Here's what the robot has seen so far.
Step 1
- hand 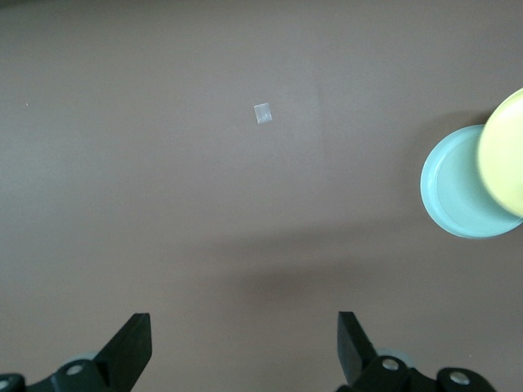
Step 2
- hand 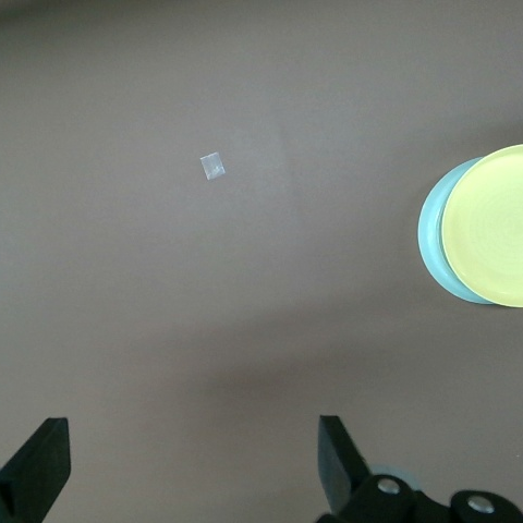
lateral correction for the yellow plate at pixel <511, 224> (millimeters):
322 to the right
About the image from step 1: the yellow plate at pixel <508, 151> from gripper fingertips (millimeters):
406
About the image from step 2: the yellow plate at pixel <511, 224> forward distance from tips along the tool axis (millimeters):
294
